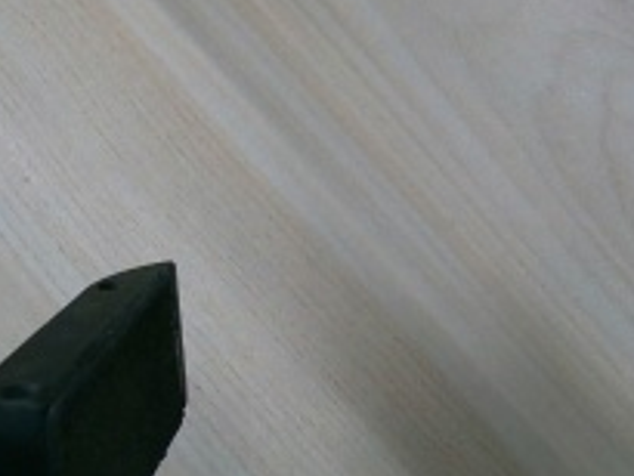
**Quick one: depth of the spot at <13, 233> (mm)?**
It's roughly 157 mm from the lens.

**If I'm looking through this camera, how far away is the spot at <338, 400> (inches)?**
5.5 in or so.

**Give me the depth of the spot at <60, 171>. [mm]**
Approximately 157 mm.

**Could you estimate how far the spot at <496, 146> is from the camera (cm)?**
About 14.0 cm from the camera.

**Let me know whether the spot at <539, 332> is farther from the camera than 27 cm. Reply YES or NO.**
NO

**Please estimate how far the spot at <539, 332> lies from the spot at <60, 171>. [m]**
I get 0.111 m.

